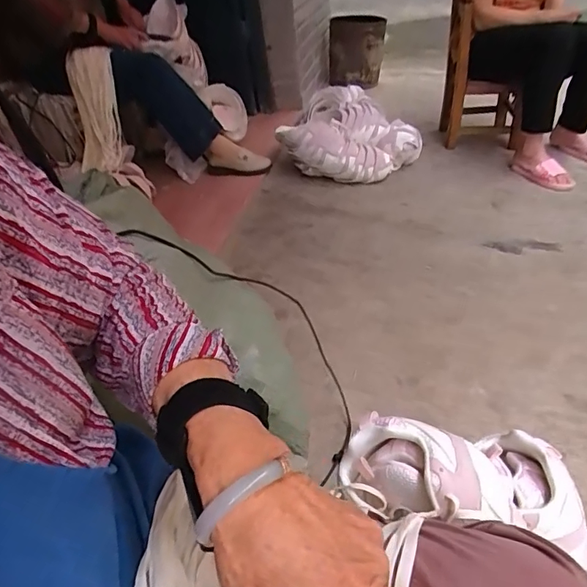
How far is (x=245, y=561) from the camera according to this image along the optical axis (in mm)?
207

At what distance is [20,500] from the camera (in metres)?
0.21

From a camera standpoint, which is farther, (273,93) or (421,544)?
(273,93)

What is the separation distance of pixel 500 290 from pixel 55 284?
1.12m

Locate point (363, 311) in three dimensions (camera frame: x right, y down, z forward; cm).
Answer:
(17.5, 4.6, 116.4)

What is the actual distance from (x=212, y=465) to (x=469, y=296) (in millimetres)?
1051

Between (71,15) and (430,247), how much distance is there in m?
1.35

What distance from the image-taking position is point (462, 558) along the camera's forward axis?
0.28 metres

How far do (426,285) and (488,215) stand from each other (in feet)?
1.36

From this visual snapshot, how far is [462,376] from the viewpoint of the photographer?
0.97m

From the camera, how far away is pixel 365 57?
2561 millimetres

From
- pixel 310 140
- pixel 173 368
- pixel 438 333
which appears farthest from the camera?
pixel 310 140

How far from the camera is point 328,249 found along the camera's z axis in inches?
54.00

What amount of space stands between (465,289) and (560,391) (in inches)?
13.32

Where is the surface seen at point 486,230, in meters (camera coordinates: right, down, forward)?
(0.570, -0.183, 1.384)

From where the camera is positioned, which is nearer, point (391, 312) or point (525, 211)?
point (391, 312)

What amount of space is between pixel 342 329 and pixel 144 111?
1.19 metres

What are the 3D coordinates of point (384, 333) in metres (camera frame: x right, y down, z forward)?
(0.212, 0.094, 1.081)

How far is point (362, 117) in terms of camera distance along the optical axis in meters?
1.84

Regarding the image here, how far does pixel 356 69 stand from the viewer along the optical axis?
8.646ft

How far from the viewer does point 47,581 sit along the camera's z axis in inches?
8.53

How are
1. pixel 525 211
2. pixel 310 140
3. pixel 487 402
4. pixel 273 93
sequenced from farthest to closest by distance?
pixel 273 93
pixel 310 140
pixel 525 211
pixel 487 402
